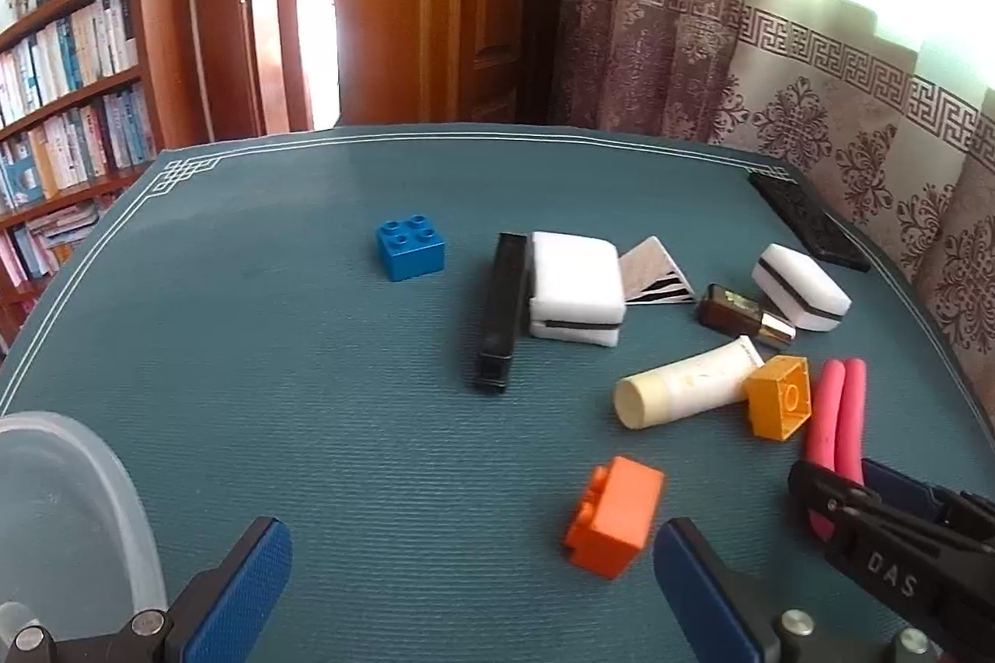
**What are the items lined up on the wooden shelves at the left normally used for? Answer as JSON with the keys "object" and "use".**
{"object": "books", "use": "reading"}

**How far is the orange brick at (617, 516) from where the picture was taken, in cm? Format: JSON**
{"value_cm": 14.5}

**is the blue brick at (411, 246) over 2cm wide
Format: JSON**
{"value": true}

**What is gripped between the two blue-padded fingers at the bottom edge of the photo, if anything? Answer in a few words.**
Nothing, the fingers are open

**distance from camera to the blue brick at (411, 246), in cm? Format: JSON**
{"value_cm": 25.1}

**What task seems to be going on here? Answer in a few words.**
Picking up or tidying small tabletop objects

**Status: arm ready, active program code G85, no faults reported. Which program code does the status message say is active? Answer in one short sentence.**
The active program code is G85.

